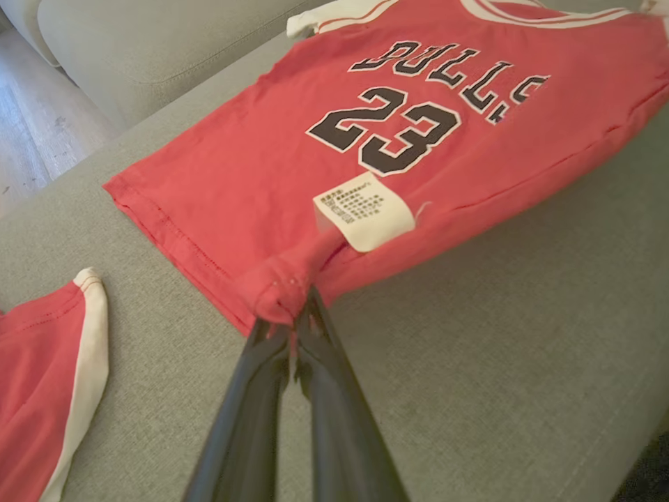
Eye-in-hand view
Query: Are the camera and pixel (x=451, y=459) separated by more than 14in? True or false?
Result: false
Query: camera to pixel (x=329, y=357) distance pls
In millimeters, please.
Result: 75mm
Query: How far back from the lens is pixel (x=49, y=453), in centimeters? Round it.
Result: 15cm
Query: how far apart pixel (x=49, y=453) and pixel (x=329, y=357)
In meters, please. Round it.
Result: 0.18m
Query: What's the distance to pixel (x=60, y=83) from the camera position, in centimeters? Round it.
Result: 142cm
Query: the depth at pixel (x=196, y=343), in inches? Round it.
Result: 8in
